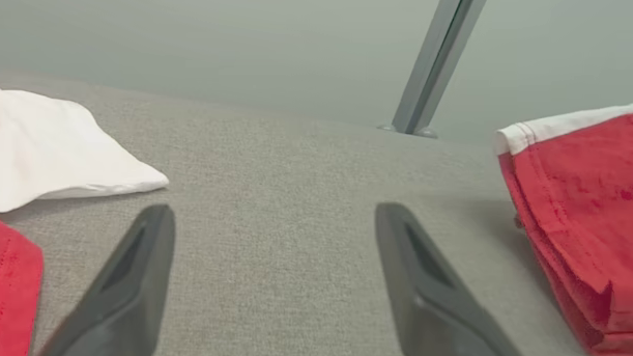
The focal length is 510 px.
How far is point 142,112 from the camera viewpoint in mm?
388

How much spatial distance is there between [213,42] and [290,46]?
0.343ft

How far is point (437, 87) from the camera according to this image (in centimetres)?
78.0

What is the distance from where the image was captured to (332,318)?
0.255 metres

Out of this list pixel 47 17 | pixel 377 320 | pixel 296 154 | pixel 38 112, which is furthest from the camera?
pixel 47 17

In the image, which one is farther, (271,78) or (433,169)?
(271,78)

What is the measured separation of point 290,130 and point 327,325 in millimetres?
208

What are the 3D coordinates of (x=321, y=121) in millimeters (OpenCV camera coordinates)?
(4, -49, 459)

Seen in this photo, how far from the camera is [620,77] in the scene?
813 millimetres

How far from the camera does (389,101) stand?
774 mm

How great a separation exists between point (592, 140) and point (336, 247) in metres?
0.172

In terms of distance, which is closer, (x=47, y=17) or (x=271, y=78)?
(x=47, y=17)

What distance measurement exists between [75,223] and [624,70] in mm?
831

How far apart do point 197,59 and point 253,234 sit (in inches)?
17.96

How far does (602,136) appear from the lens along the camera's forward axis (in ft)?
1.064

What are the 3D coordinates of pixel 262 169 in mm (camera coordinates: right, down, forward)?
(-37, -5, 353)

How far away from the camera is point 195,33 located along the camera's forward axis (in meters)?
0.663

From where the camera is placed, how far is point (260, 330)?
9.36 inches

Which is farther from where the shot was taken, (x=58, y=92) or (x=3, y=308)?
(x=58, y=92)

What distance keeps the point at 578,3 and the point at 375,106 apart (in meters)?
0.320

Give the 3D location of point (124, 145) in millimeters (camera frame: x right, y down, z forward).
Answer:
(-129, -21, 337)

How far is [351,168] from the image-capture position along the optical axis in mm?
389

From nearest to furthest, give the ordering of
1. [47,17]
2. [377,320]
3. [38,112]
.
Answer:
[377,320]
[38,112]
[47,17]
